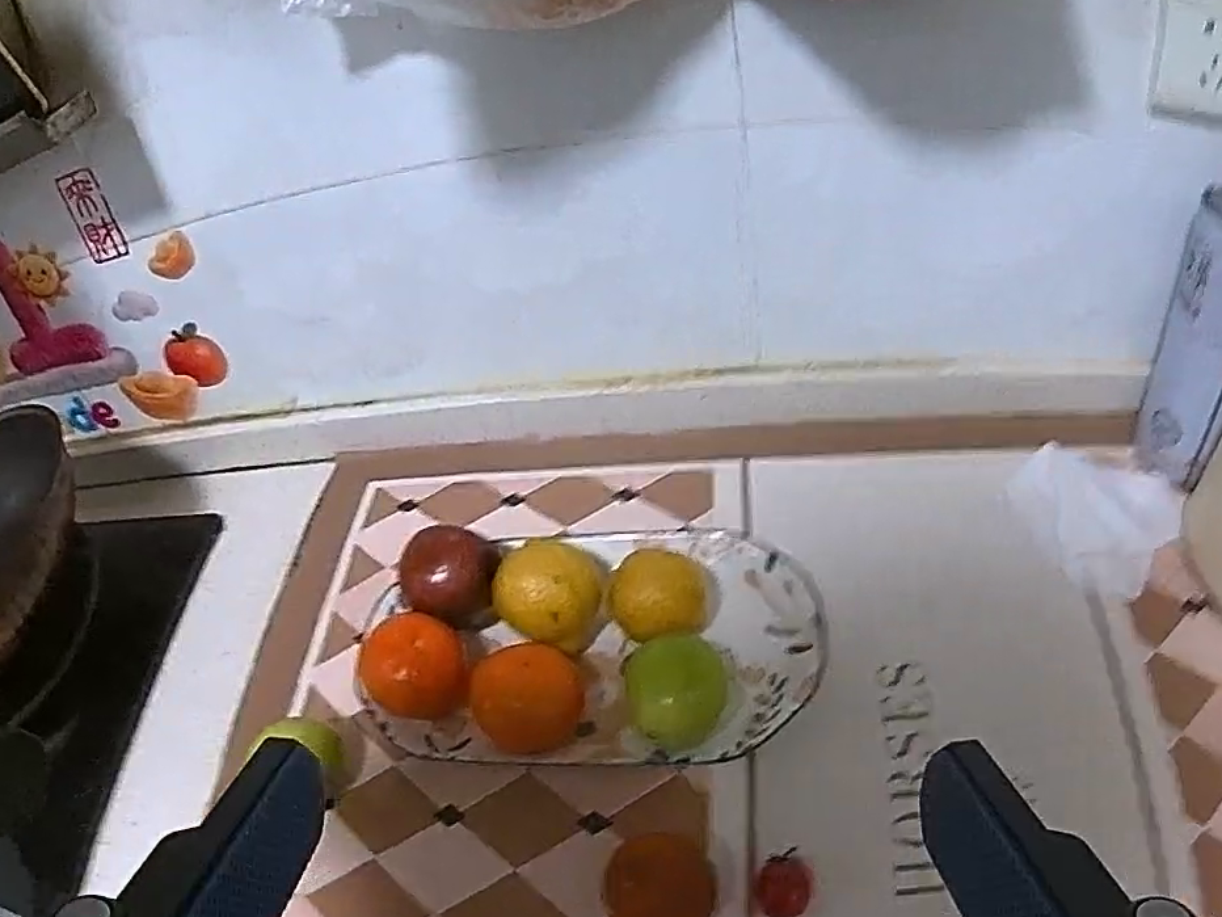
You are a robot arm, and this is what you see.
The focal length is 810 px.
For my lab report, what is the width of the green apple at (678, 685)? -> 51 mm.
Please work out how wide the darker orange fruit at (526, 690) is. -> 60 mm.
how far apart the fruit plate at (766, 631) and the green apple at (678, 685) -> 86 mm.
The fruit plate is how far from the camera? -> 462 mm.
